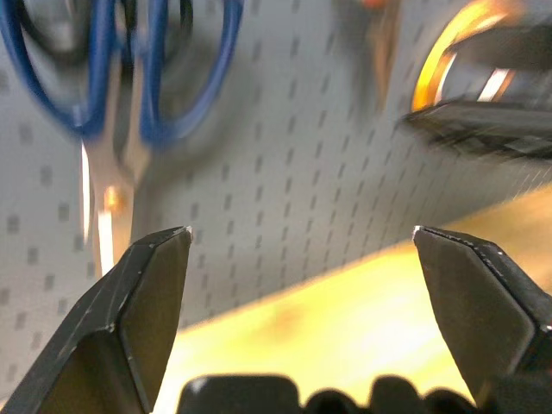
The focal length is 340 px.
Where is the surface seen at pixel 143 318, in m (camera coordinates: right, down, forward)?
(-0.027, 0.022, 0.068)

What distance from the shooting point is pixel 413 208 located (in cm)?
36.0

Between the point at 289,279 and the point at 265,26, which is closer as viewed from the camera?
the point at 265,26

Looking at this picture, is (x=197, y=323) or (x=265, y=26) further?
(x=197, y=323)

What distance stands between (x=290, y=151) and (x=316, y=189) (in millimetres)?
47

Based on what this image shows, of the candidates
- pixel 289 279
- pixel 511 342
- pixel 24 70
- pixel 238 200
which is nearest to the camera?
pixel 511 342

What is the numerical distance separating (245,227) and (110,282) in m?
0.197

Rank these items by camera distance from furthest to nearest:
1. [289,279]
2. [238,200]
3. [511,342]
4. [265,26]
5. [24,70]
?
[289,279] > [238,200] > [265,26] > [24,70] > [511,342]

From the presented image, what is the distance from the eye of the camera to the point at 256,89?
0.684 ft

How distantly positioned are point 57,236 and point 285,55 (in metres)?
0.173

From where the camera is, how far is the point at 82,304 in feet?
0.210

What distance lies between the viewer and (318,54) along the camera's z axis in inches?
8.49

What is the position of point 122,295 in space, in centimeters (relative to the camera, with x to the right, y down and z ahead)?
(-3.0, 1.7, 6.5)

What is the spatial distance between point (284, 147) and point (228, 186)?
0.048 meters

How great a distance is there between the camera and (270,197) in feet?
0.855

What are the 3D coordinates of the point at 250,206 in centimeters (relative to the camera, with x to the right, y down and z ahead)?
(-1.9, -0.1, 25.7)

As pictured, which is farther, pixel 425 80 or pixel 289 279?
pixel 289 279

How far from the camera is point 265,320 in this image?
301 mm

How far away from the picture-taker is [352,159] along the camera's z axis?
0.917 feet

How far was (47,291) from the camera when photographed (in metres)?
0.217

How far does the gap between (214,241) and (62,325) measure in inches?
7.74

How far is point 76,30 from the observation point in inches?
5.47

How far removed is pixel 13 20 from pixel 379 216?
304 millimetres
